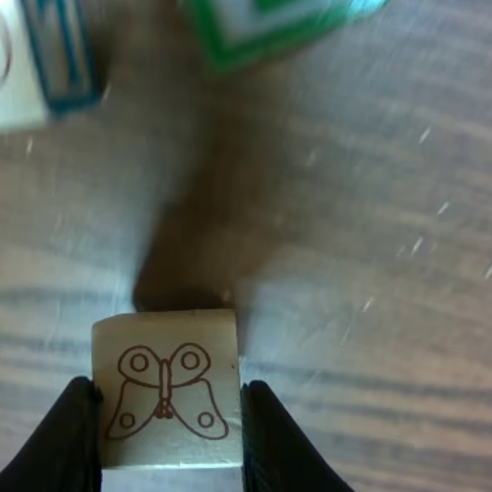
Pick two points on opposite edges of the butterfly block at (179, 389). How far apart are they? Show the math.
Actual size ~ 2.8 cm
Opposite edges: (103, 393), (240, 387)
Size in the image = sqrt((240 - 103)**2 + (393 - 387)**2) = 137 px
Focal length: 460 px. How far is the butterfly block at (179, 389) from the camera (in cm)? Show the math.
Depth = focal length * actual size / size in the image = 460 * 2.8 / 137 = 9.4 cm
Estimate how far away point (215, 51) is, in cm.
7.2
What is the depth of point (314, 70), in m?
0.099
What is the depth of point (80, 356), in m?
0.136
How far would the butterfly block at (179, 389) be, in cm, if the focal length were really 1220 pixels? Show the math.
Depth = focal length * actual size / size in the image = 1220 * 2.8 / 137 = 24.9 cm
